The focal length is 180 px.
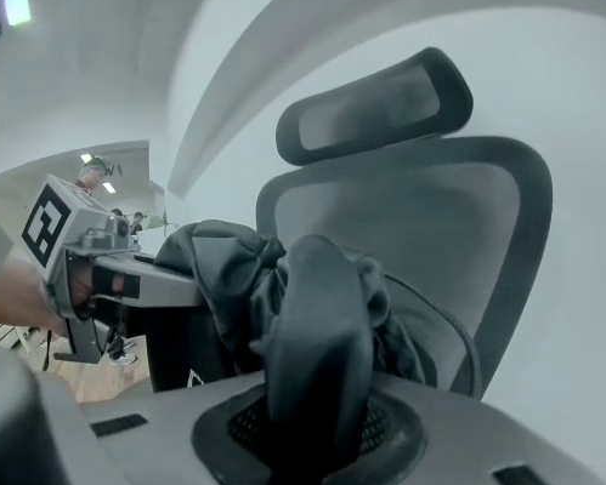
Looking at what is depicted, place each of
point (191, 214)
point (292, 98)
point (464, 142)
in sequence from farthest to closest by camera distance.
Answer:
point (191, 214)
point (292, 98)
point (464, 142)

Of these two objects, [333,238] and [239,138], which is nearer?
[333,238]

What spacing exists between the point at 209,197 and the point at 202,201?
18.9 cm

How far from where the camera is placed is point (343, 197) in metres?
0.31

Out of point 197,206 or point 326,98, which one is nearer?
point 326,98

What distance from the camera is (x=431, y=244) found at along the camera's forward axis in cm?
20.9

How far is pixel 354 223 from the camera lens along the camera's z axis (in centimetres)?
29.5

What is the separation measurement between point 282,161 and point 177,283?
492 millimetres

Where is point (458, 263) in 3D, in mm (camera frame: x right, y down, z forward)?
(193, 22, 183)

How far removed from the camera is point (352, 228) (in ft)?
0.97

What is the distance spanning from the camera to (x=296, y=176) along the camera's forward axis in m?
0.39

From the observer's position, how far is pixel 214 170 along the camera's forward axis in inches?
38.73

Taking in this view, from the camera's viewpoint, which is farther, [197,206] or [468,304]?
[197,206]

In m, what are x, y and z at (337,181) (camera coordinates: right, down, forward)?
(0.060, -0.112, 0.326)

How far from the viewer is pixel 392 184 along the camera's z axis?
254 millimetres

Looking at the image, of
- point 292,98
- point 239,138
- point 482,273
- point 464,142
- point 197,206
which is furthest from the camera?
point 197,206

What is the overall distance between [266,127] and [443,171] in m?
0.56

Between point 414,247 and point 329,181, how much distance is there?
19.5 cm

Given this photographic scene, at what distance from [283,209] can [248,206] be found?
364 mm

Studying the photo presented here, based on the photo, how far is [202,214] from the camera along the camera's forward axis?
1280 millimetres

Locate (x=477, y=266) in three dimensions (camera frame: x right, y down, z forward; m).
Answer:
(0.211, 0.023, 0.165)

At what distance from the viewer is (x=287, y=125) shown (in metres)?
0.36

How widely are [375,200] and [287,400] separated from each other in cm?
27.6
